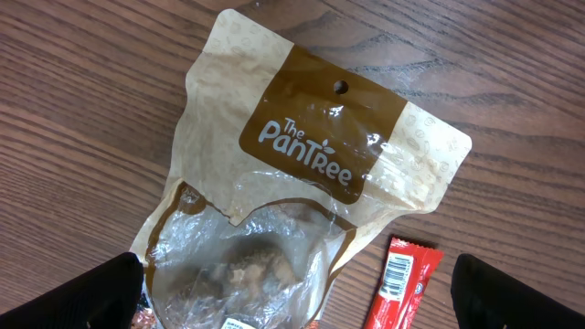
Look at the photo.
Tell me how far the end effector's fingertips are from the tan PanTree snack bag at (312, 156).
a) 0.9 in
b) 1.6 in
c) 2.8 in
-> c) 2.8 in
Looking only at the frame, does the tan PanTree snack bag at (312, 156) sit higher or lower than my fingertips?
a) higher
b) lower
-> a) higher
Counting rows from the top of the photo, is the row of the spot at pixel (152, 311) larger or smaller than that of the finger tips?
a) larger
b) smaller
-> a) larger
